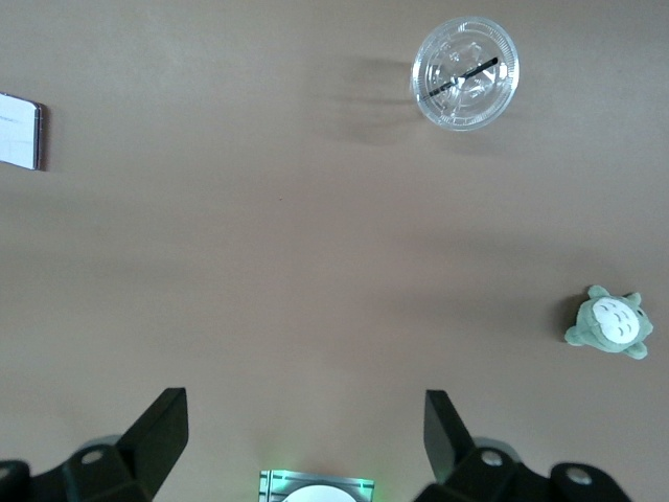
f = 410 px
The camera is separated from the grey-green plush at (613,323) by 53 centimeters.
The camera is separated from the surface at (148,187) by 55 centimeters.
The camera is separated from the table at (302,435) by 67 centimeters.
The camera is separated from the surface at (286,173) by 54 centimeters.
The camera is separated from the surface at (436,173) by 54 centimeters.
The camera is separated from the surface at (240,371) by 63 centimeters.
